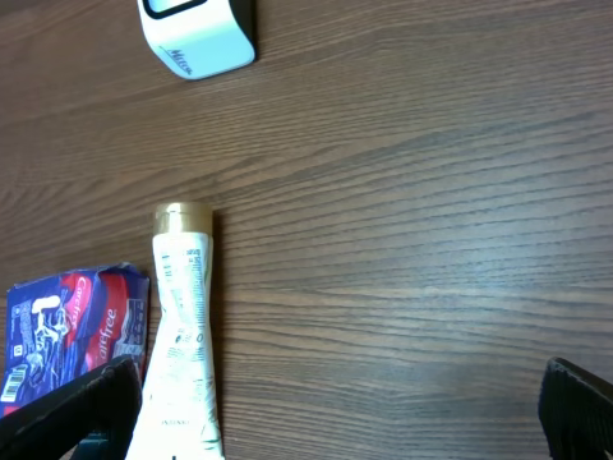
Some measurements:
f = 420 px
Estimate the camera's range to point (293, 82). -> 37.7 centimeters from the camera.
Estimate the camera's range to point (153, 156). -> 42.7 centimeters from the camera.
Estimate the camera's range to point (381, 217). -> 32.0 centimeters from the camera.
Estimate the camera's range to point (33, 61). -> 53.8 centimeters from the camera.
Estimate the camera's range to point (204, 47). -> 37.7 centimeters from the camera.
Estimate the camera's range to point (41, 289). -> 37.0 centimeters from the camera.
